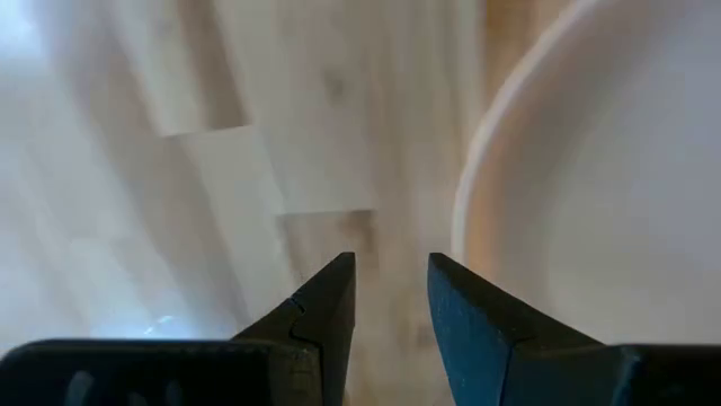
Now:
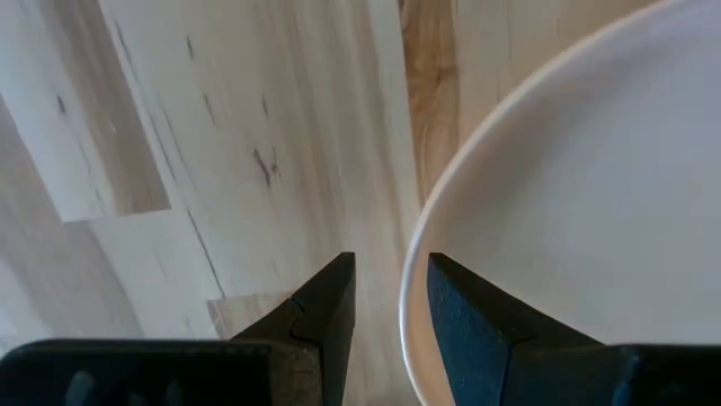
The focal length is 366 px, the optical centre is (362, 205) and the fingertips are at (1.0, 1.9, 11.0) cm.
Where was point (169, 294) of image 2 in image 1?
[245, 208]
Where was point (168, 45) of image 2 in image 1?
out of view
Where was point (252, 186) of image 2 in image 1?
[323, 105]
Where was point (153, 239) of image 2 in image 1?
[234, 155]
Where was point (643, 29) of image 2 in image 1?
out of view
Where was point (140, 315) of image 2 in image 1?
[220, 222]
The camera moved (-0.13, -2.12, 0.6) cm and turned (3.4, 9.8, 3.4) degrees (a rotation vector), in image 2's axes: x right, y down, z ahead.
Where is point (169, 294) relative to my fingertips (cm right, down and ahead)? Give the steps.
In image 1: (245, 208)
Lens distortion: small
Corrected for the turn = (245, 208) rotated by (-3.4, -9.8, -3.4) degrees = (172, 240)
Parallax in y = 240 - 294 = -54 px
Pixels from centre = 240 - 205 = 35 px
Depth = (focal length * move down - pixels from centre * move ahead) / parallax = (366 * (-2.12) - 35 * 0.6) / (-54) = (-775.92 - 21) / (-54) = -796.92 / (-54) = 14.8 cm
Right of the camera = (x - centre x) * depth / focal length = (169 - 362) * 14.8 / 366 = -7.8 cm
Down from the camera = (y - centre y) * depth / focal length = (294 - 205) * 14.8 / 366 = 3.6 cm
From the fingertips = (right, down, depth) - fingertips = (-7.8, 3.6, 14.8) - (1.0, 1.9, 11.0) = (-8.8, 1.7, 3.8) cm
Between the fingers? no
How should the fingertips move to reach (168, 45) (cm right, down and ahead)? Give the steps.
In image 1: out of view, so can't triangulate
Estimated depth: about 11.2 cm
Right of the camera = (x - centre x) * depth / focal length = (168 - 362) * 11.2 / 366 = -5.9 cm
Down from the camera = (y - centre y) * depth / focal length = (45 - 205) * 11.2 / 366 = -4.9 cm
From the fingertips = (right, down, depth) - fingertips = (-5.9, -4.9, 11.2) - (1.0, 1.9, 11.0) = (-6.9, -6.8, 0.2) cm
Between the fingers? no
